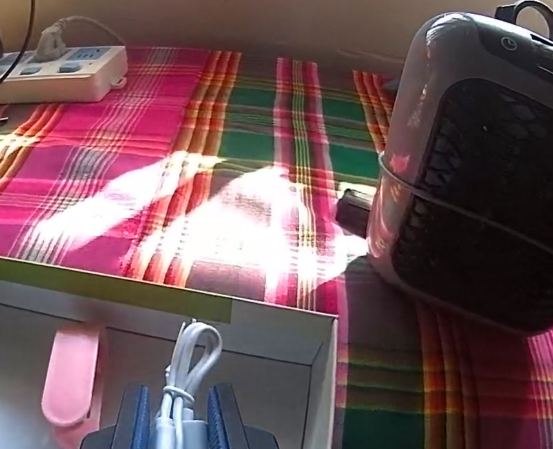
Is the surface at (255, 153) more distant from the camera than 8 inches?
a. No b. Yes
b
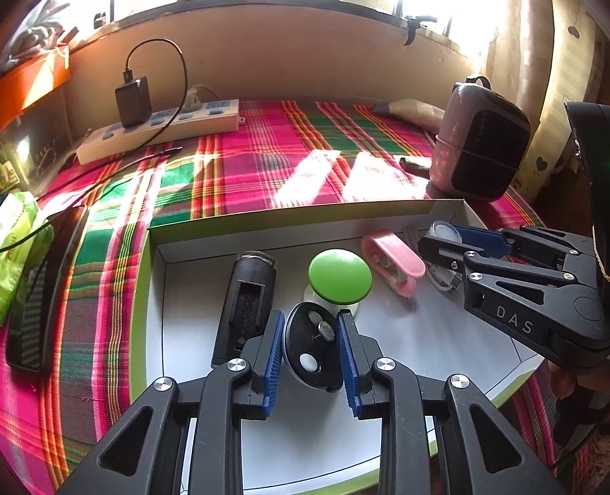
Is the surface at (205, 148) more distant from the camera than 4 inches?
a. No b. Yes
b
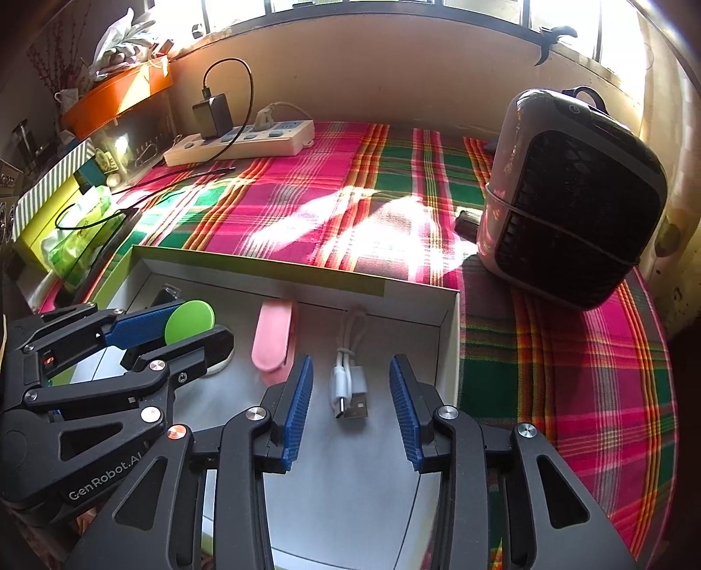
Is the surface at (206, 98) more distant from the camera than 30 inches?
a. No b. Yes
a
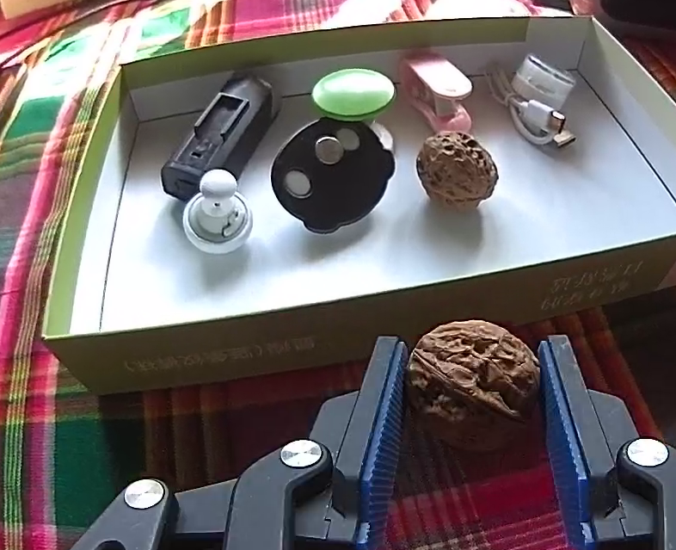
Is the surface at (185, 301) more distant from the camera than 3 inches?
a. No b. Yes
b
